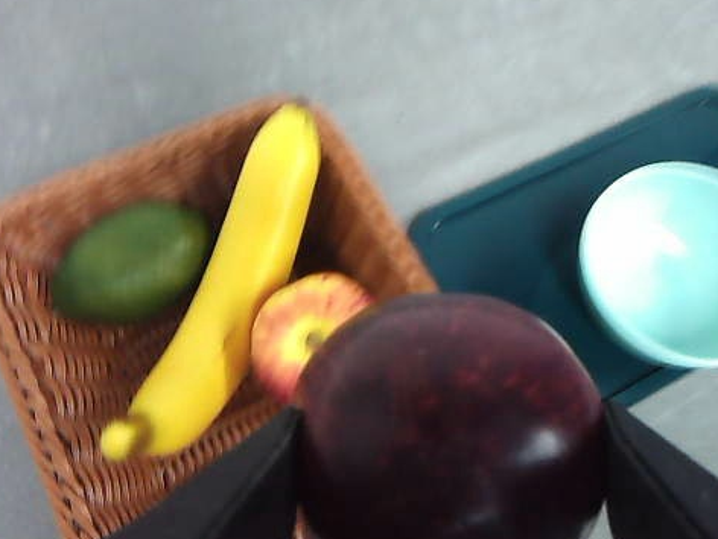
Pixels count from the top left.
Prompt: Which sideways nudge to the green avocado is the risky one with the plum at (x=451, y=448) nearby, right or left from the camera's view?
Response: right

Prompt: If a background remover erased everything farther away than the nearer of the green avocado and the plum, would the green avocado survive?
Response: no

Prompt: To help a person at the camera spot the plum, should I tell them it's right or left of the banana?
Response: right

Prompt: In a NumPy image array indexed as img[row, col] with row 0 at the top, is the row index of the plum larger than that of the green avocado?
Response: yes

Prompt: To stretch a string straight from the camera to one object, which needs the longer string, the plum or the green avocado?
Response: the green avocado

Prompt: Scanning this photo from top to bottom, which of the green avocado or the banana do you reach last?
Response: the banana

